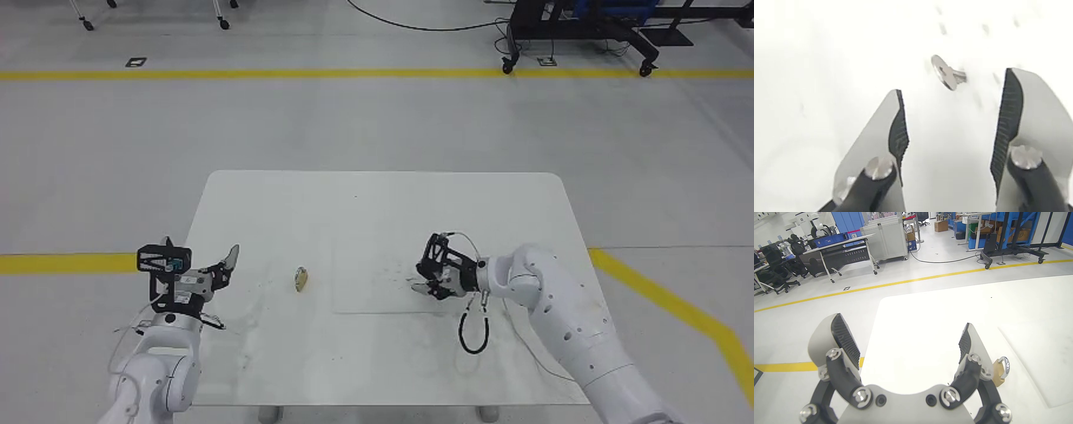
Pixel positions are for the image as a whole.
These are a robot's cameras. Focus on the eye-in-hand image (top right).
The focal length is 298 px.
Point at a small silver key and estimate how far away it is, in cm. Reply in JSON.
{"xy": [948, 73], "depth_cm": 16.7}
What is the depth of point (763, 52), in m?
0.191
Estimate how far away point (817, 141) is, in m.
0.172
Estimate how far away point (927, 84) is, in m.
0.168
